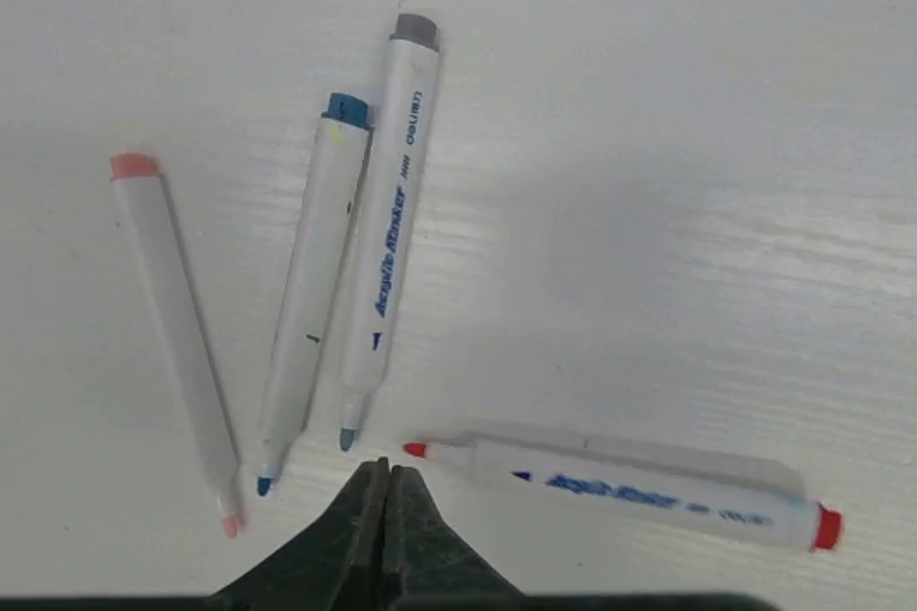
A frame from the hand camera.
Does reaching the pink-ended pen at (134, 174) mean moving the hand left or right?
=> left
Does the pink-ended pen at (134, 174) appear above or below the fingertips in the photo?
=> above
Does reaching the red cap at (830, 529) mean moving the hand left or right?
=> right
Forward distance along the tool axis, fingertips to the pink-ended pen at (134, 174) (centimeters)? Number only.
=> 7.9
